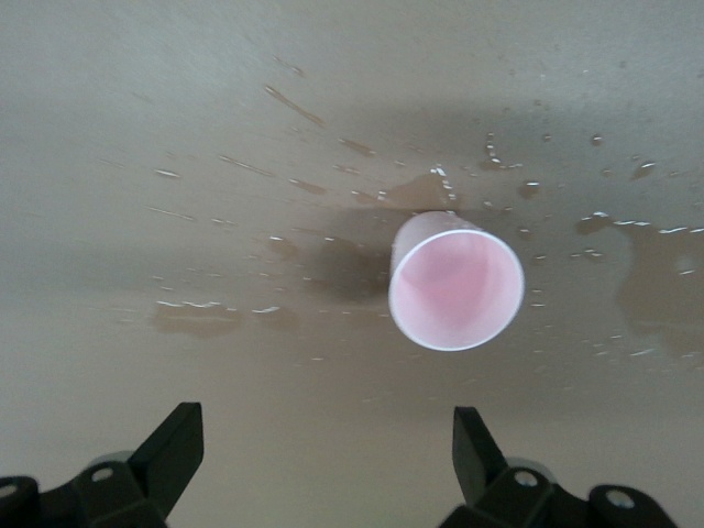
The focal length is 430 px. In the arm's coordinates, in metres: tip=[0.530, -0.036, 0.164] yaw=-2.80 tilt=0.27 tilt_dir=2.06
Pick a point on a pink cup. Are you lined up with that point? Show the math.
Pink cup: at (446, 270)
Where the gripper would land: (331, 269)
Error right in the image: about 0.088 m
Error up in the image: about -0.003 m
Image right, in the arm's axes = (cos(yaw), sin(yaw)) = (cos(-2.80), sin(-2.80)) = (-0.942, -0.335)
Image up, in the arm's axes = (-sin(yaw), cos(yaw)) = (0.335, -0.942)
Move = error right * image right + error up * image up = 0.088 * (-0.942, -0.335) + (-0.003) * (0.335, -0.942) = (-0.084, -0.027) m
Goal = tip + move = (0.530, -0.036) + (-0.084, -0.027) = (0.446, -0.063) m
Length of the move = sqrt((-0.084)^2 + (-0.027)^2) = 0.088 m
Lined up (within 0.02 m)? 0.088 >= 0.02, so no
